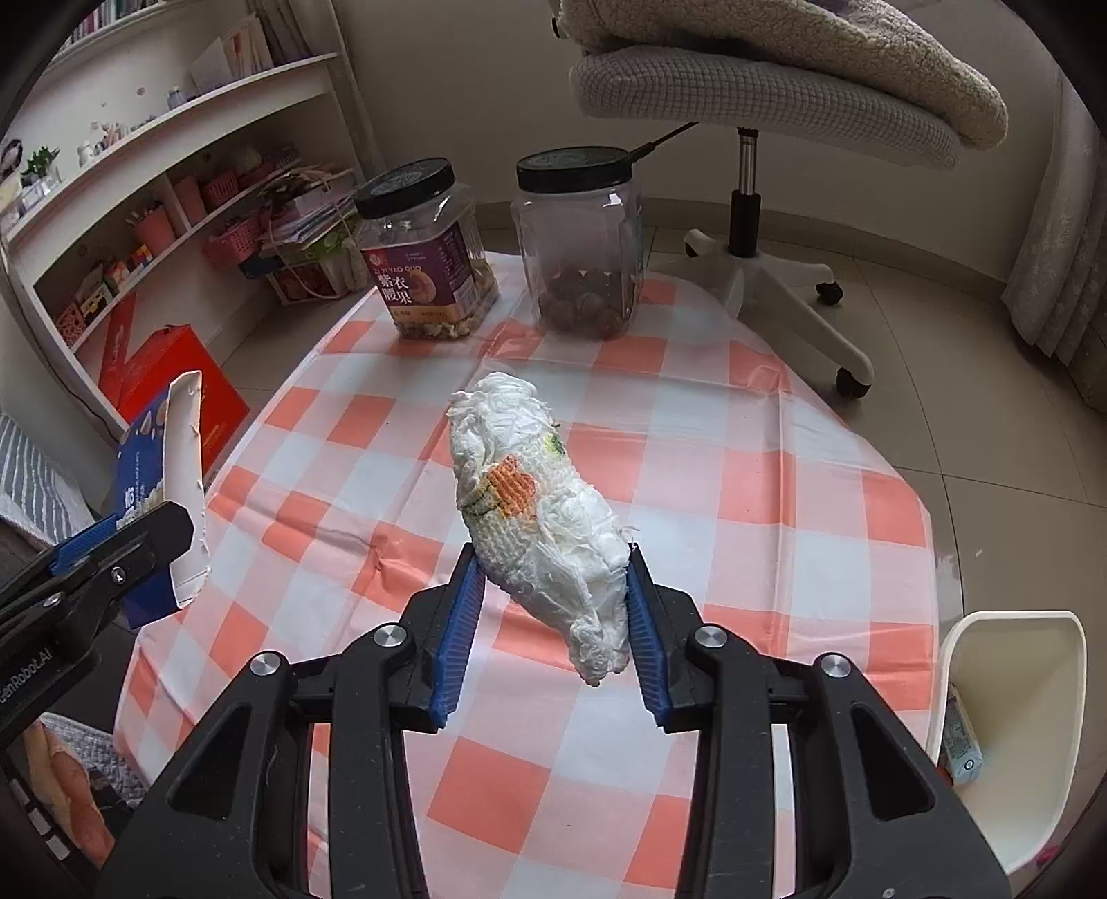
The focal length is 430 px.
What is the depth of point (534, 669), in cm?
21.5
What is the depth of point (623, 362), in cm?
34.7
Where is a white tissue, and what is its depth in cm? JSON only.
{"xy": [547, 538], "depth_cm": 10.2}
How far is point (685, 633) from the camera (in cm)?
8.0
